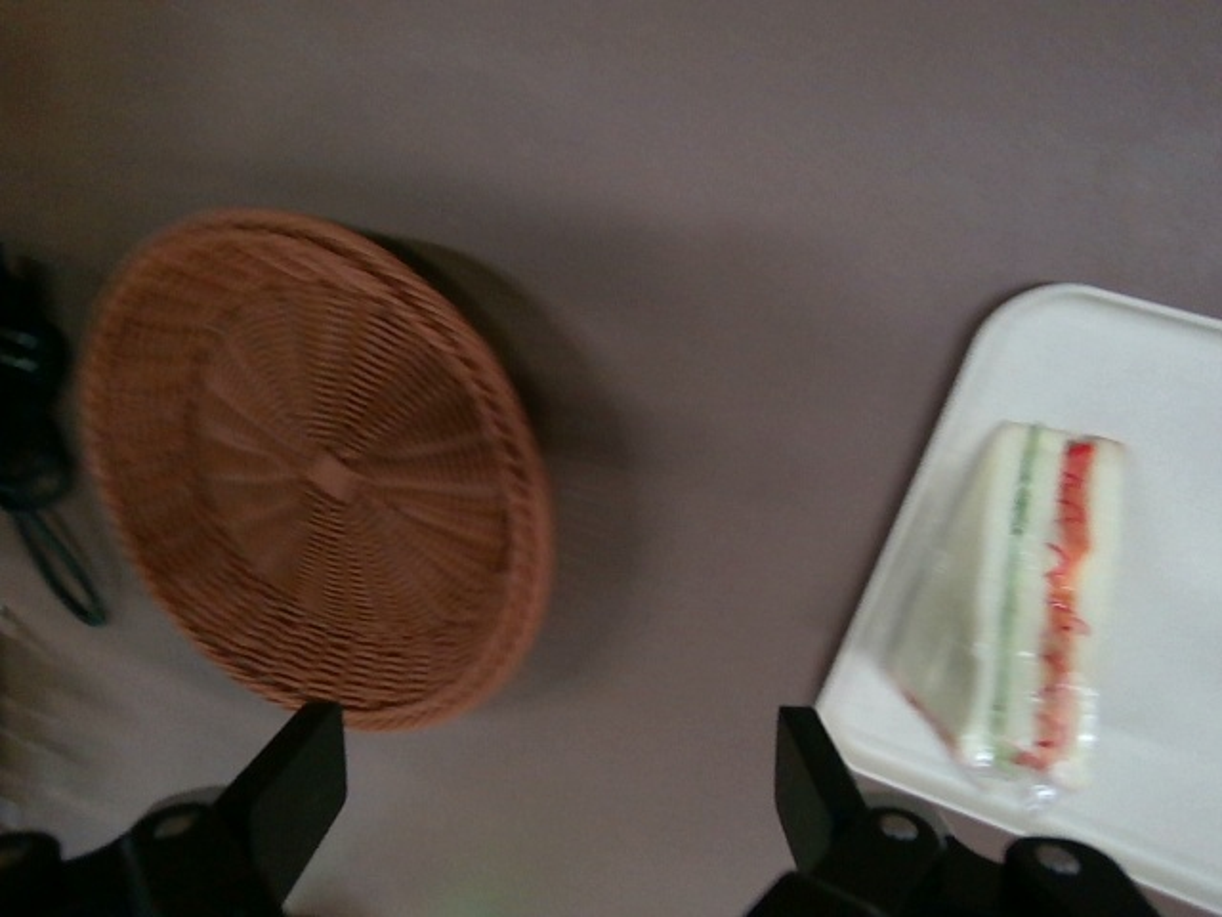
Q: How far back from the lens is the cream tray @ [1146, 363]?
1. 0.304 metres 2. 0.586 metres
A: 1
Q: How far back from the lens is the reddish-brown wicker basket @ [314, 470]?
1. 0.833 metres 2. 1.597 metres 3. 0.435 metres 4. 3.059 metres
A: 3
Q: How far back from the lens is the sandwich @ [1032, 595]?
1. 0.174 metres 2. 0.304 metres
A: 2
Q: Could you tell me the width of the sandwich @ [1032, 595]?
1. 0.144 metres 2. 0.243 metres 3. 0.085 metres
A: 3
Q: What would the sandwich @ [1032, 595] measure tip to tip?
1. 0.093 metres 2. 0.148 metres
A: 2
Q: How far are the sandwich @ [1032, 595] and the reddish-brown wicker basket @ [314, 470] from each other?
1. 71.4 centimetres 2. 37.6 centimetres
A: 2
